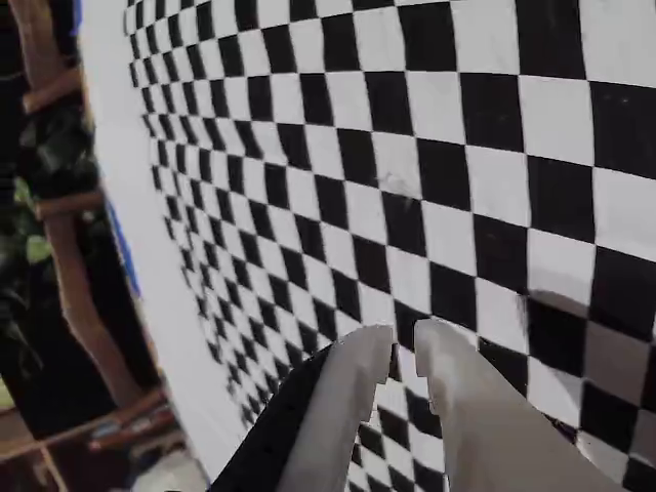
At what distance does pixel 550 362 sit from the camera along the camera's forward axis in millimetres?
153

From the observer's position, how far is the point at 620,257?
124 mm

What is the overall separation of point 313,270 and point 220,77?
102mm

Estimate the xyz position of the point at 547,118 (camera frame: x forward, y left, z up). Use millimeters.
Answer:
(128, -43, 30)

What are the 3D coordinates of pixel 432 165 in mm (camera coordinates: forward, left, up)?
(166, -19, 23)

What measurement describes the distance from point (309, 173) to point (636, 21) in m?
0.15

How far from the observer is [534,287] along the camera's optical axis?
0.15 metres

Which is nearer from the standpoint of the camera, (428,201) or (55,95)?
(428,201)

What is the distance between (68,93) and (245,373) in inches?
17.78

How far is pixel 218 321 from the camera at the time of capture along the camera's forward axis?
382 millimetres

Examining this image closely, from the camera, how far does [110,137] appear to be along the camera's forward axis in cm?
48.2

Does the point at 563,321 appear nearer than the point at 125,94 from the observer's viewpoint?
Yes

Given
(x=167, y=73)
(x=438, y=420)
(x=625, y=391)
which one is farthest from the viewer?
(x=167, y=73)

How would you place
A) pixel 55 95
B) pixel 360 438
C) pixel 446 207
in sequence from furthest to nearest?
pixel 55 95, pixel 360 438, pixel 446 207

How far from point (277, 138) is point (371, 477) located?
0.18 metres

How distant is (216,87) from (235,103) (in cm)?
2.1

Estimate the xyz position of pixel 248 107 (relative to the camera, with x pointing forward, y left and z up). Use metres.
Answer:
(0.239, 0.053, 0.060)

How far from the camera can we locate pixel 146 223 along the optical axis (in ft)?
1.52

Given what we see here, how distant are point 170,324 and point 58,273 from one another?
1.294ft

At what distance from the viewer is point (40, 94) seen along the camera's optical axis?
1.844 feet

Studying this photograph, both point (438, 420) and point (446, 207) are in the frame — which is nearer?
point (446, 207)

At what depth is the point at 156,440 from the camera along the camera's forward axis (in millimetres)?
1365

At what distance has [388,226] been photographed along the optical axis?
192 millimetres
